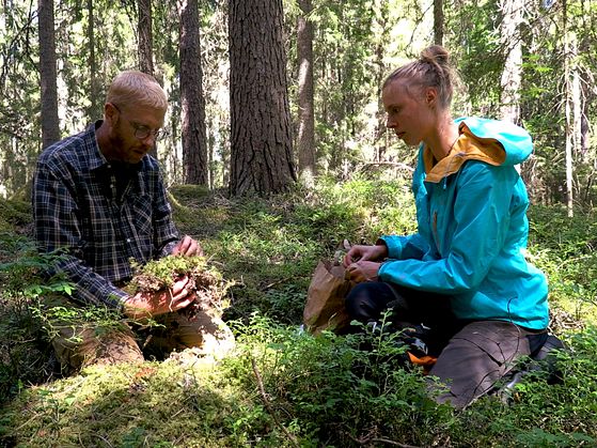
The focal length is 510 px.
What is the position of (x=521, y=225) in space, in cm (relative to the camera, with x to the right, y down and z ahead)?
(129, 1, 301)

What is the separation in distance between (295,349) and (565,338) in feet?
5.68

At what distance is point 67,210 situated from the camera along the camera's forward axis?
9.76 ft

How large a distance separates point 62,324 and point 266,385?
1284 mm

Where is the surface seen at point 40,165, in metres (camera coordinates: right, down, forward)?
(-1.56, -0.35, 2.98)

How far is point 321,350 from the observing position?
255 cm

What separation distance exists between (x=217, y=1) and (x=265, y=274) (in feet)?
46.2

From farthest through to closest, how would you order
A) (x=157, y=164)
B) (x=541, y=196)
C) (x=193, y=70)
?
(x=541, y=196) → (x=193, y=70) → (x=157, y=164)

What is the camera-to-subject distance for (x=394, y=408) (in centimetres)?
232

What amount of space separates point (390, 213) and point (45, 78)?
8.21 meters

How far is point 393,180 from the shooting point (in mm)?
7630

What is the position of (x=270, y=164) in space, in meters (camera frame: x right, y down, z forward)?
(-0.41, -0.87, 7.35)

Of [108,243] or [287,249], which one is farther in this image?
[287,249]

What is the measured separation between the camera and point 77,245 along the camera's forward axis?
3.02 m

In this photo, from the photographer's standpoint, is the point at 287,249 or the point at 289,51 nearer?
the point at 287,249

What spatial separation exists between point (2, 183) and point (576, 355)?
31505 mm

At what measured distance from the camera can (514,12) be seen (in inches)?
369

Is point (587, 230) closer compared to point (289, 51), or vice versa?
point (587, 230)

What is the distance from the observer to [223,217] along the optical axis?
6.91m

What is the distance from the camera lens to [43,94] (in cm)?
1069

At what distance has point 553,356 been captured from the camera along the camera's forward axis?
2.80 metres

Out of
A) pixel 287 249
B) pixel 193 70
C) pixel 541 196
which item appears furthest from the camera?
pixel 541 196

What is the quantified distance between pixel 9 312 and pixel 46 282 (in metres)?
0.36
